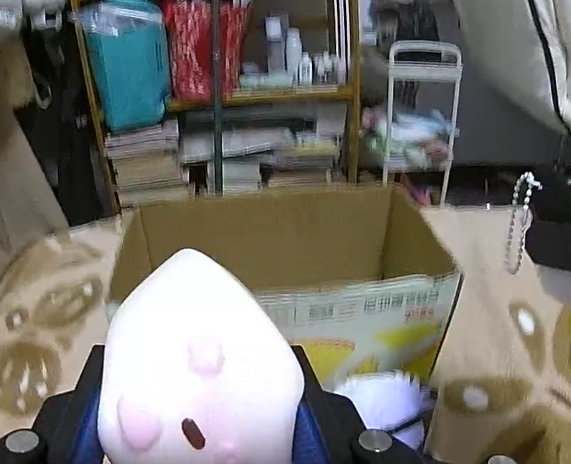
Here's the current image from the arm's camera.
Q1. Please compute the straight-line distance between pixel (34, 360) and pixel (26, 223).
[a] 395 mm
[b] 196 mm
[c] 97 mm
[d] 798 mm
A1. [d] 798 mm

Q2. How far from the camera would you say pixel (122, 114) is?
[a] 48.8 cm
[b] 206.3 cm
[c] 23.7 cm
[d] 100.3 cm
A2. [d] 100.3 cm

